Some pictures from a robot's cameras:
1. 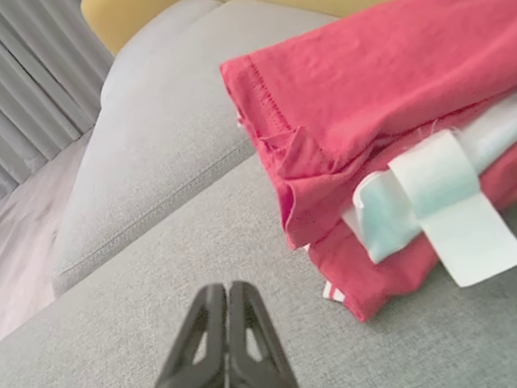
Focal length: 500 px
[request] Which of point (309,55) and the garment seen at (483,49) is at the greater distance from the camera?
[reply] The farther one is point (309,55).
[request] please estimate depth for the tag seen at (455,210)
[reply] About 188 millimeters.
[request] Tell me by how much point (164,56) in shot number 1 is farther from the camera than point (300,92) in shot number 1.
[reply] By about 1016 millimeters.
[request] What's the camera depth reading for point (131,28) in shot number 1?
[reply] 2686 millimeters.
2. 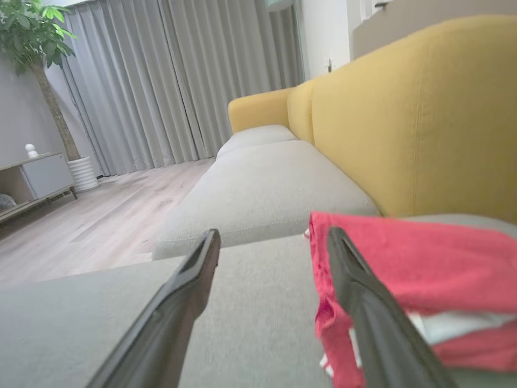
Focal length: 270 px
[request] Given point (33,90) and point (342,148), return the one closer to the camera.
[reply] Point (342,148) is closest.
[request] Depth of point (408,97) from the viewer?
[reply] It's 496 millimeters away.
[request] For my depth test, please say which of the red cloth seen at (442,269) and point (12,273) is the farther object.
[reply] Point (12,273), it's more distant.
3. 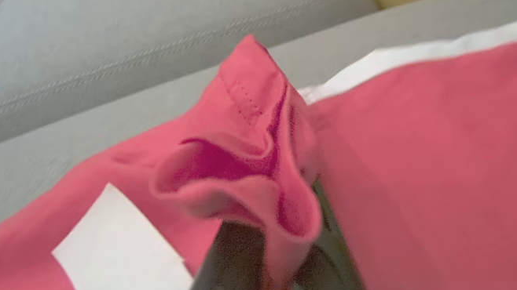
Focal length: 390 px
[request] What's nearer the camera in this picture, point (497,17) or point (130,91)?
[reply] That would be point (497,17).
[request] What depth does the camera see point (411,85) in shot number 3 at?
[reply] Roughly 152 millimeters.
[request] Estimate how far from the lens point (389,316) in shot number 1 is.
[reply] It's about 198 millimeters away.
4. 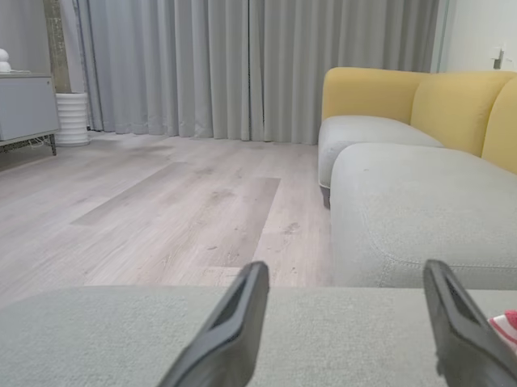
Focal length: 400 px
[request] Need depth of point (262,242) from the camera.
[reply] Roughly 1467 millimeters from the viewpoint.
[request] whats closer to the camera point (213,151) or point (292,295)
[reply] Point (292,295) is nearer.
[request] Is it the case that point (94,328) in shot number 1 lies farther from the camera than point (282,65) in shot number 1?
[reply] Yes
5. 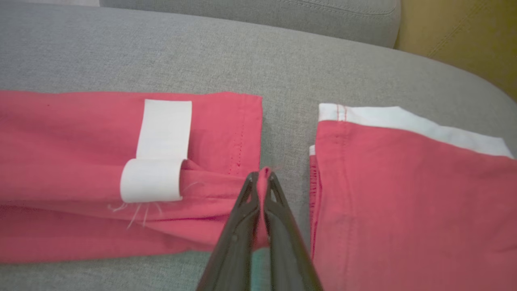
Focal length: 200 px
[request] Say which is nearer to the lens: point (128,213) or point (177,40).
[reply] That's point (128,213).
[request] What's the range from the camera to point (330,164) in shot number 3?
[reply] Estimated at 136 millimeters.
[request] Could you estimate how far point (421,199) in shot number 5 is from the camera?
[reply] I'd say 109 millimeters.
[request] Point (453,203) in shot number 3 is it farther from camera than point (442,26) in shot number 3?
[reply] No
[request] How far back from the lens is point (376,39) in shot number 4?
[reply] Roughly 3365 millimeters from the viewpoint.
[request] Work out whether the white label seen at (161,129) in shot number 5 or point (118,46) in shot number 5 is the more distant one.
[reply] I'd go with point (118,46) in shot number 5.
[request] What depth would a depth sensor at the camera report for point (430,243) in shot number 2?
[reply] Close to 225 millimeters.
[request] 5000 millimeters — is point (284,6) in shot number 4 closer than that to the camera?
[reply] Yes
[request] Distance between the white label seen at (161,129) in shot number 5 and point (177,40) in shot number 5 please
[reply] I'd say 132 millimeters.
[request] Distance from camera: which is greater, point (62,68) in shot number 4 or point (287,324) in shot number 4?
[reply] Point (62,68) in shot number 4 is farther.
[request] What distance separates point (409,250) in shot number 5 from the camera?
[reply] It's roughly 100 millimeters from the lens.
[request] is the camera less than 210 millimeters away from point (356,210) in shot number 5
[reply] Yes
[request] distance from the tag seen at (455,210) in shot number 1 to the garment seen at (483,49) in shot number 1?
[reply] 70 millimeters or so.
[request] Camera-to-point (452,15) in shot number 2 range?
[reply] Maybe 739 millimeters.
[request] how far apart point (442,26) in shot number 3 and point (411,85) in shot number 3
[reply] Looks like 153 millimeters.
